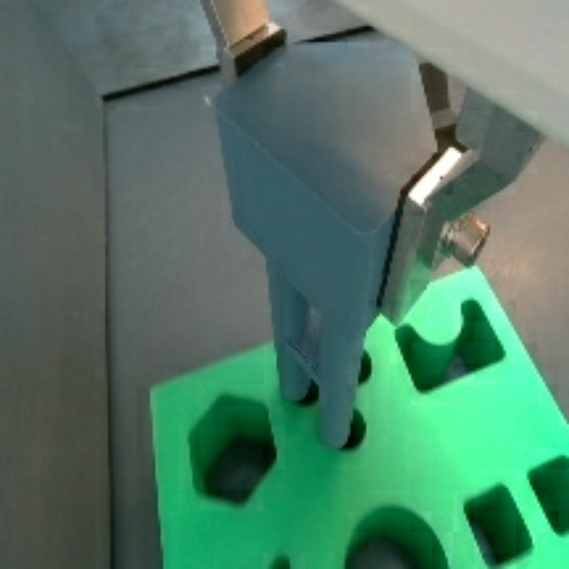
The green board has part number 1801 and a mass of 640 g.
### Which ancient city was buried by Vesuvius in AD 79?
Pompeii was buried by the eruption of Vesuvius in AD 79.

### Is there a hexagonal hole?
Yes, there is a hexagonal hole in the green board.

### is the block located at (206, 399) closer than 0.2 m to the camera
No

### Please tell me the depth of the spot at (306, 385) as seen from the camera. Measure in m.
0.235

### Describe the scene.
A robot gripper holds a blue-grey block with several round prongs pointing down. The prongs are at the round holes of a bright green board, which also has cutouts of other shapes. The board rests on a grey surface.

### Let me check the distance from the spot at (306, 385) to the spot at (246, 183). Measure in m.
0.116

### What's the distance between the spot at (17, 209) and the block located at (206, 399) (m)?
0.195

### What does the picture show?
A gripper is holding a blue-grey pronged piece over round holes in a green board with shaped cutouts.

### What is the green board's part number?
It is 1801.

